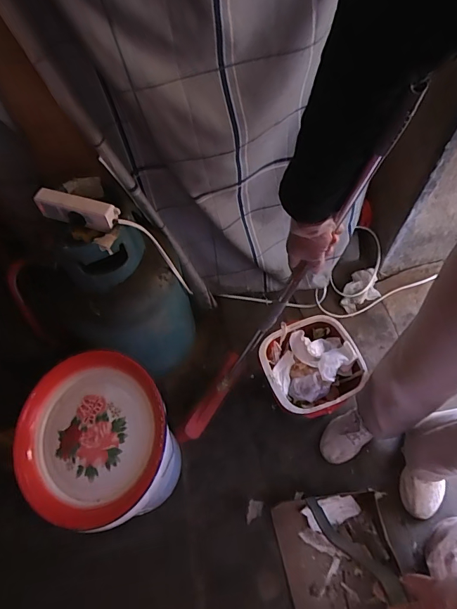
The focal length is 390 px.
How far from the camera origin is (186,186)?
85.1 centimetres

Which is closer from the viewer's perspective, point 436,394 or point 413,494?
point 436,394

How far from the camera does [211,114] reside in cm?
71.9

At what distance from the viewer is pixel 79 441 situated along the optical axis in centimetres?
82.7

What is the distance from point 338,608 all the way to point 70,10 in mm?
1280

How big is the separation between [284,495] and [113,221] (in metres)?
0.861

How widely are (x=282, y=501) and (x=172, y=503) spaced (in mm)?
302

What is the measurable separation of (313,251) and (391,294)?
0.837 meters

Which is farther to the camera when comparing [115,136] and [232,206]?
[232,206]

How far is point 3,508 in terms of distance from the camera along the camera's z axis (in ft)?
3.240

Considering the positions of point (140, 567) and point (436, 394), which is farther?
point (140, 567)

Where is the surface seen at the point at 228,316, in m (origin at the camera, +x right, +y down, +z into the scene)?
(0.001, 0.040, 1.344)

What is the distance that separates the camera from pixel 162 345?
3.324 ft

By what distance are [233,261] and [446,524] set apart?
0.891 meters

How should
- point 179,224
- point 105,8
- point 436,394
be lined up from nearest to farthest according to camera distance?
point 105,8, point 436,394, point 179,224

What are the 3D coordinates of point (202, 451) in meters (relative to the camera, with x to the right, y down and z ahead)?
(-0.076, 0.422, 1.123)

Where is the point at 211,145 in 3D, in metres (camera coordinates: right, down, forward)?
(-0.032, -0.309, 0.760)

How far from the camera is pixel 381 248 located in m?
1.324

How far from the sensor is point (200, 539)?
3.402ft

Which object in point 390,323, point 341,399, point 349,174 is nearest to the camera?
point 349,174

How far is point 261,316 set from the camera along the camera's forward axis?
135.8cm

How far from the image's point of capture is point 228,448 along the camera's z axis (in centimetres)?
113.6

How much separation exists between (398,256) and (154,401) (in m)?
0.905
